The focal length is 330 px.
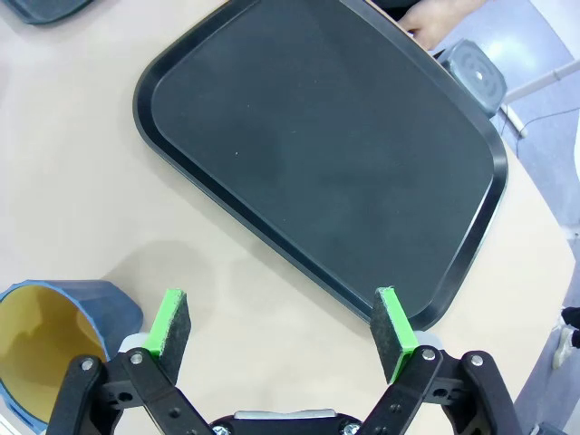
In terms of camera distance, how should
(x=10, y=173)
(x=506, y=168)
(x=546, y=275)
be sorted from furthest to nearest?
1. (x=546, y=275)
2. (x=506, y=168)
3. (x=10, y=173)

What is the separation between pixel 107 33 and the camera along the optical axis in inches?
9.40

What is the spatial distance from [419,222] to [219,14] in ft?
0.894

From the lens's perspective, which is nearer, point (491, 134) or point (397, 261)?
point (397, 261)

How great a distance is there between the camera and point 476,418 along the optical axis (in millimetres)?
73

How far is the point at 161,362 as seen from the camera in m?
0.094

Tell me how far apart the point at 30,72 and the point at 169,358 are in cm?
30.9

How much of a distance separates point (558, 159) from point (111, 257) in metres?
2.361

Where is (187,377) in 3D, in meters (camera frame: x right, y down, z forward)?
(-0.085, 0.125, 0.239)

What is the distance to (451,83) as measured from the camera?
31.5cm

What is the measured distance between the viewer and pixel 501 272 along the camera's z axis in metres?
0.326

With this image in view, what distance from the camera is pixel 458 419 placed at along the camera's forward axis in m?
0.086

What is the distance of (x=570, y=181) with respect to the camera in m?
1.607

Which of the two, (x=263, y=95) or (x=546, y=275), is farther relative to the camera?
(x=546, y=275)

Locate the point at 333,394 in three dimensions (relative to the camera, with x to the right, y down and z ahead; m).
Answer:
(0.038, 0.154, 0.267)

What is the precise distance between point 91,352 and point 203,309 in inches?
3.99

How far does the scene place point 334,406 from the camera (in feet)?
0.874

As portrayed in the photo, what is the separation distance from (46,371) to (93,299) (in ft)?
0.221

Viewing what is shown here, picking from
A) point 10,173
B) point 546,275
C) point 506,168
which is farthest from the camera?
point 546,275

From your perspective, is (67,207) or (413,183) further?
(413,183)

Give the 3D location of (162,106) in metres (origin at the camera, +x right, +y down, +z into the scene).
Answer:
(-0.107, -0.098, 0.246)

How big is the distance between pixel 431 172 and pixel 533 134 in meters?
1.864

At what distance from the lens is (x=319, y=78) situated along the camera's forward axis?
28.2 centimetres
